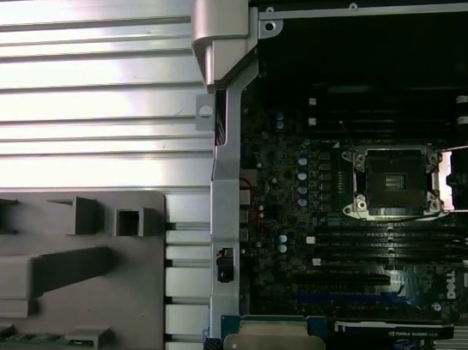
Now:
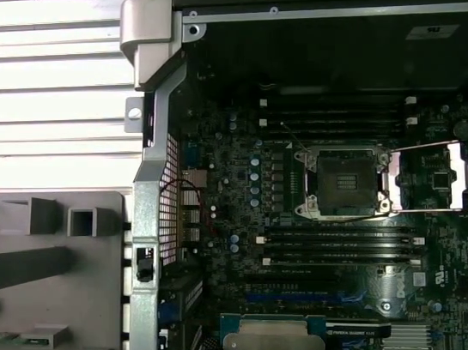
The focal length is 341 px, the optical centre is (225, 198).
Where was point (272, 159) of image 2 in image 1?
[319, 158]
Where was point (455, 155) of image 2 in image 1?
out of view
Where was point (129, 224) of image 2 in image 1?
[172, 224]
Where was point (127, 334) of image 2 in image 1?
[170, 336]
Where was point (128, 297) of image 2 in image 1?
[170, 298]
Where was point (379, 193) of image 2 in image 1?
[429, 193]
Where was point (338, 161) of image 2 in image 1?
[387, 161]
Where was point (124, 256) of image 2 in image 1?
[166, 257]
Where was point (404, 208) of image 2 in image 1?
[454, 208]
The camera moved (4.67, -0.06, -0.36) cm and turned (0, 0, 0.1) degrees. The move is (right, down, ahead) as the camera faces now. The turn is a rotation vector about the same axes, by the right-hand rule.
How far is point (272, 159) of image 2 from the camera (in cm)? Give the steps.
In image 1: (319, 158)
Lens distortion: small
Without the rotation = (319, 158) rotated by (0, 0, -0.1) degrees = (319, 158)
Disparity in x = 319 - 272 = 47 px
Pixels from centre = 319 - 225 = 94 px
Depth = (focal length * move right - pixels from centre * move ahead) / disparity = (341 * 4.67 - 94 * (-0.36)) / 47 = (1592.47 - (-33.84)) / 47 = 1626.31 / 47 = 34.6 cm
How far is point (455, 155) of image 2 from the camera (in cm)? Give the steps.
In image 1: out of view, so can't triangulate
Estimated depth: about 28.5 cm
